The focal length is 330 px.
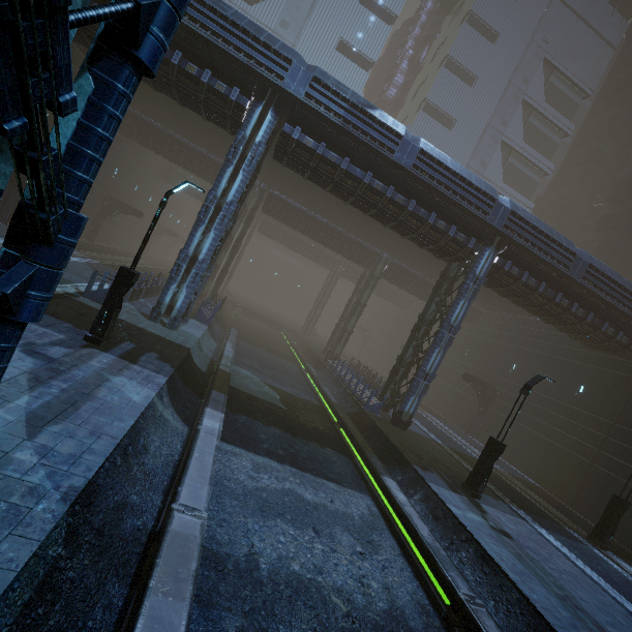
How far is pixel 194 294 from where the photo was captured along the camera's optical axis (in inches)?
667

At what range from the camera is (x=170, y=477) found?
752cm

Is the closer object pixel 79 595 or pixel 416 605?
pixel 79 595

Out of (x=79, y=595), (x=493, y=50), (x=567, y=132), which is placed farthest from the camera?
(x=567, y=132)

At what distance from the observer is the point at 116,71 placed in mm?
3387

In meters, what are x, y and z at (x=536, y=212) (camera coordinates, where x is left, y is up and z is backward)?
(-34.69, 16.31, -53.10)

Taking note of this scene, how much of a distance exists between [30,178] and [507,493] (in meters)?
20.7

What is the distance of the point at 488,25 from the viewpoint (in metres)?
42.9

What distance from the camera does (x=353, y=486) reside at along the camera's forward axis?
11.7 meters

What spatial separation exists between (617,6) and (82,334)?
7317 cm

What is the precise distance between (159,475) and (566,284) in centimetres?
2234

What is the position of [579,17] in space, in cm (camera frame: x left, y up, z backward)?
(-3500, 3973, -4521)

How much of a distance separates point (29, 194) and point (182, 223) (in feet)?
224

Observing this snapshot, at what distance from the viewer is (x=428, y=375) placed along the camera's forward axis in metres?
18.6

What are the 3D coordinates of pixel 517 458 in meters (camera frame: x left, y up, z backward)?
(-15.37, -10.90, -25.40)

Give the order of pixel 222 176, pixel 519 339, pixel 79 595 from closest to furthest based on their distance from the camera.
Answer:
pixel 79 595
pixel 222 176
pixel 519 339

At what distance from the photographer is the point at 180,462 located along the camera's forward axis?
315 inches

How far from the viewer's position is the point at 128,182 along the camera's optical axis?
35716mm

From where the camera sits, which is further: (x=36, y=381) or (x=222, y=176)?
(x=222, y=176)

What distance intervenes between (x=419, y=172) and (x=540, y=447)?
21376 millimetres

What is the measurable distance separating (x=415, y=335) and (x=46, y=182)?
2021cm

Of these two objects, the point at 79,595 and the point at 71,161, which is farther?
the point at 79,595

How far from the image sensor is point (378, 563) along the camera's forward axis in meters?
8.29
